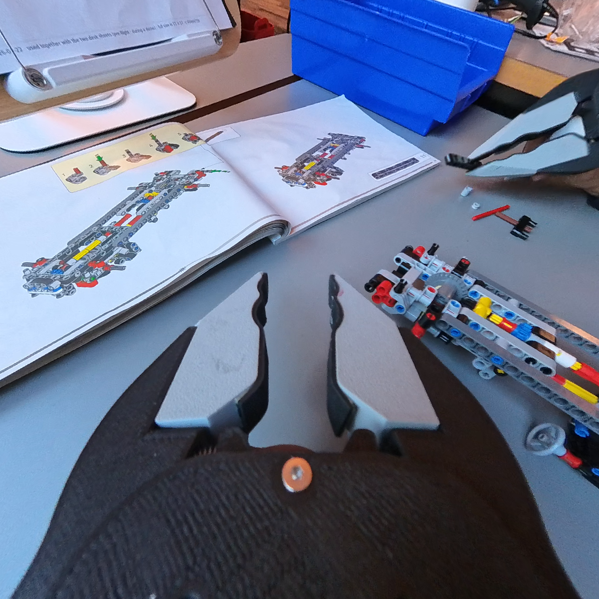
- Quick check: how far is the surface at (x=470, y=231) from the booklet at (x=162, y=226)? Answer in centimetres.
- ~30.4 centimetres
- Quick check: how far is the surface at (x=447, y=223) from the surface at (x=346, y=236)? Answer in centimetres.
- ~12.3 centimetres
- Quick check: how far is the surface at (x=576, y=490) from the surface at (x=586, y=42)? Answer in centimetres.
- ~79.6 centimetres
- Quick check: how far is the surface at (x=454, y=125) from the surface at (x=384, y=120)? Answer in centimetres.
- ~12.2 centimetres
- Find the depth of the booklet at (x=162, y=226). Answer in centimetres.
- 20.0 centimetres or so.
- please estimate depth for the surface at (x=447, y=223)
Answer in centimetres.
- That's 27.5 centimetres.
